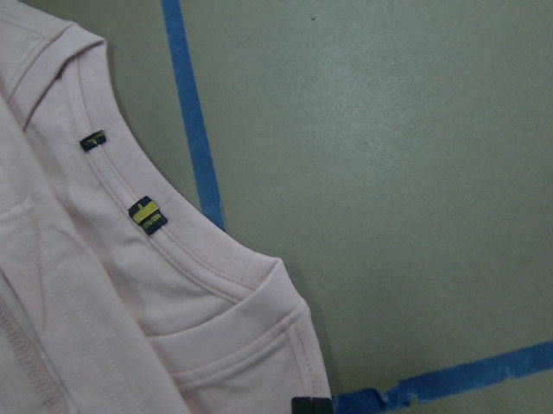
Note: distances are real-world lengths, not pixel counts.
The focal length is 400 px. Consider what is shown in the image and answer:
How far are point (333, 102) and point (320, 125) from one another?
0.58 inches

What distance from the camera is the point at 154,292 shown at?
17.5 centimetres

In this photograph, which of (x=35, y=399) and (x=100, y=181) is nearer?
(x=35, y=399)

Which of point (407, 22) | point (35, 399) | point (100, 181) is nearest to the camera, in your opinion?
point (35, 399)

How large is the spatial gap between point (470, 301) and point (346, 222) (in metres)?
0.06

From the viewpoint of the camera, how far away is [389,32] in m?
0.21

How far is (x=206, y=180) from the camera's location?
0.19m

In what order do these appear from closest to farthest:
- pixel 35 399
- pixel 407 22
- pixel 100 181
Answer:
pixel 35 399, pixel 100 181, pixel 407 22

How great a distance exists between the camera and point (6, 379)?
0.546 ft

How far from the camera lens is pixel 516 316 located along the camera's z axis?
165 millimetres

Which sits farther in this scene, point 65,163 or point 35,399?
point 65,163

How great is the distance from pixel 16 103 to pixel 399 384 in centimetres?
23.0

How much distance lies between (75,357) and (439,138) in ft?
0.62

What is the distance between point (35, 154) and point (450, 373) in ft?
0.71

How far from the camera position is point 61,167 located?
0.20 meters

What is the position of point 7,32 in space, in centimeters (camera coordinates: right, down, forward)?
(-15.3, -9.9, 22.5)

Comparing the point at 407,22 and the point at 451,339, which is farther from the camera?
the point at 407,22

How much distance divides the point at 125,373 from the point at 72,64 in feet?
0.53

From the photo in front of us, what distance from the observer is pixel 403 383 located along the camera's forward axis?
0.16m

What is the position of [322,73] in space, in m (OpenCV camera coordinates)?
(0.023, -0.068, 0.206)

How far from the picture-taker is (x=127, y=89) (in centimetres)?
21.1

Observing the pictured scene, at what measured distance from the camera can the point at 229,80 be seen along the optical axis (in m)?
0.21

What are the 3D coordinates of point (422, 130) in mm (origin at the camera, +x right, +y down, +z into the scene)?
(70, -36, 193)
